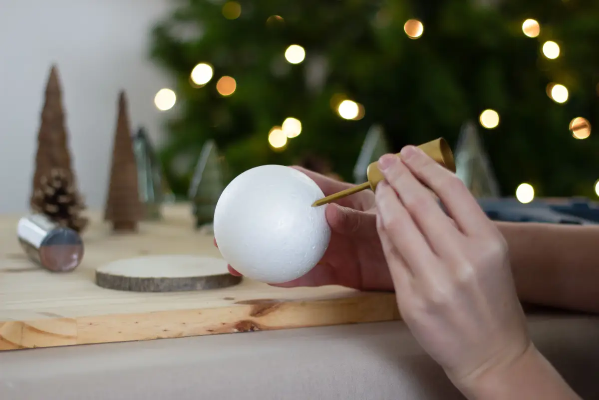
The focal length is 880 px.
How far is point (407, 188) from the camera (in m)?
0.53
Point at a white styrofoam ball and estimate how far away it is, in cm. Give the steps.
Location: (272, 223)
Opposite edges: (251, 168), (291, 279)
Apparent size = √((291 − 251)² + (279 − 168)²) = 118 px
True size ≈ 7.5 cm
Depth = focal length × true size ÷ apparent size = 880 × 7.5 ÷ 118 = 55.9 cm
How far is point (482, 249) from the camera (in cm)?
50.2
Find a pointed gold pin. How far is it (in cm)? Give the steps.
Location: (377, 176)
Opposite edges: (312, 204), (449, 148)
Apparent size = √((449 − 312)² + (204 − 148)²) = 148 px
True size ≈ 9.3 cm
Depth = focal length × true size ÷ apparent size = 880 × 9.3 ÷ 148 = 55.3 cm
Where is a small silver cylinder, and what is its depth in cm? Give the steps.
Location: (50, 243)
Opposite edges: (18, 223), (80, 262)
Apparent size = √((80 − 18)² + (262 − 223)²) = 73 px
True size ≈ 6.1 cm
Depth = focal length × true size ÷ apparent size = 880 × 6.1 ÷ 73 = 73.5 cm
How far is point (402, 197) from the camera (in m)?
0.53
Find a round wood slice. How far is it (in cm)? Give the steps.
Location: (165, 274)
Opposite edges: (96, 274), (239, 276)
Apparent size = √((239 − 96)² + (276 − 274)²) = 143 px
True size ≈ 10.8 cm
Depth = focal length × true size ÷ apparent size = 880 × 10.8 ÷ 143 = 66.5 cm
